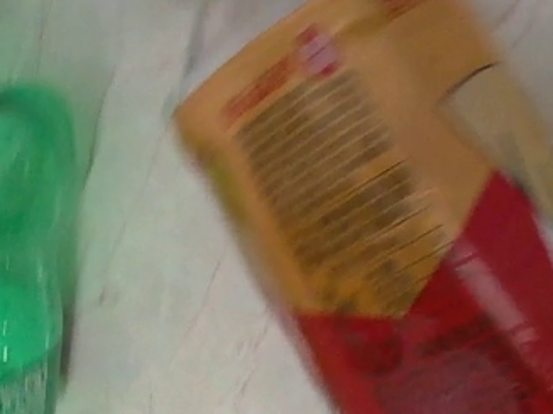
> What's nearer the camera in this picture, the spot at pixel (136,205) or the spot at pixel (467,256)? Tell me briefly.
The spot at pixel (467,256), it seems.
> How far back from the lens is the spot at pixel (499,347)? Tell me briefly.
Looks like 9.5 cm.
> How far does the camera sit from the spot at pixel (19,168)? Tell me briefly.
Roughly 15.7 cm.
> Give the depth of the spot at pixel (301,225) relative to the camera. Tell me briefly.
About 10.3 cm from the camera.
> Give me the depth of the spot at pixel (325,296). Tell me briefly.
Around 10.3 cm.
